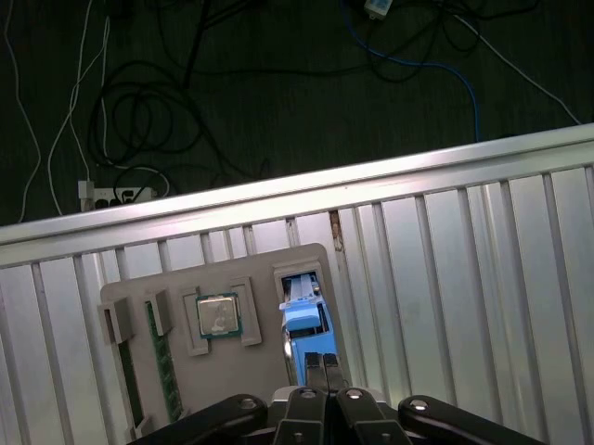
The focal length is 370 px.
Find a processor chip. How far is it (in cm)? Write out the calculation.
Pixel: (219, 319)
Edge pixels: (216, 295), (221, 336)
Apparent size = √((221 - 216)² + (336 - 295)²) = 41 px
Actual size ≈ 3.6 cm
Distance from the camera = focal length · actual size / apparent size = 370 · 3.6 / 41 = 32.5 cm
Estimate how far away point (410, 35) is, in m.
1.17
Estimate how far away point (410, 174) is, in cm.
33.8
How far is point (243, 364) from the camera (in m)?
0.33
